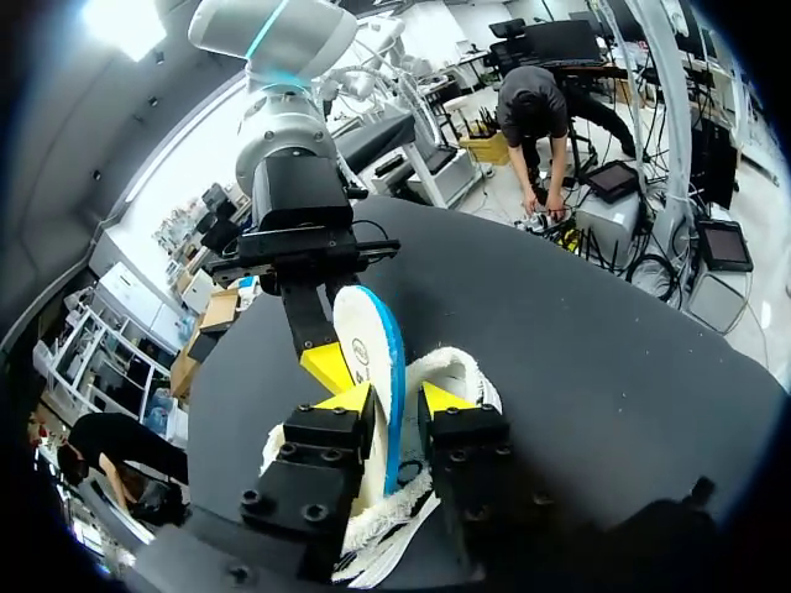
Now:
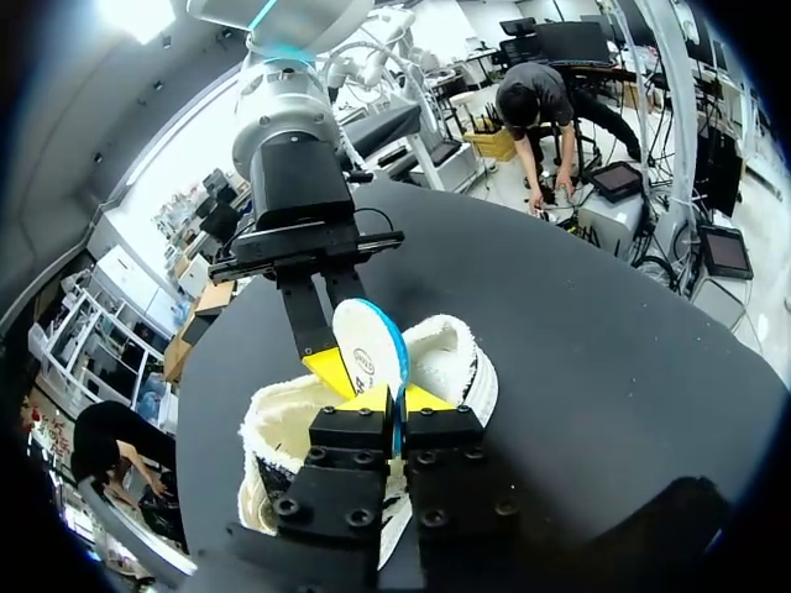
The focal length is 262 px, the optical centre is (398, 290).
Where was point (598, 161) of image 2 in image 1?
[594, 160]
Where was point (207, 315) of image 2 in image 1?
[212, 332]
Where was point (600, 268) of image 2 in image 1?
[593, 283]
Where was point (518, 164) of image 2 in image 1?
[513, 168]
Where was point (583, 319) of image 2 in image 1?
[575, 337]
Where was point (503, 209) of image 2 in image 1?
[498, 224]
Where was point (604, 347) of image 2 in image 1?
[595, 364]
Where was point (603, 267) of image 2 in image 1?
[597, 282]
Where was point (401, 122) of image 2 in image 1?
[396, 132]
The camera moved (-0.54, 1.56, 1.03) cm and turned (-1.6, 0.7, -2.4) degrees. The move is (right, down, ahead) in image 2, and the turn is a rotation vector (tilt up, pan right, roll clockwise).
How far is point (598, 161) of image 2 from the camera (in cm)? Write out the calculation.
Same point in image 1: (594, 160)
Lens distortion: too large to triangulate
Estimated depth ≈ 128.7 cm
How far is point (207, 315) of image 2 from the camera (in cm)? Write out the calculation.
Same point in image 1: (212, 332)
Lens distortion: too large to triangulate
Estimated depth ≈ 106.5 cm
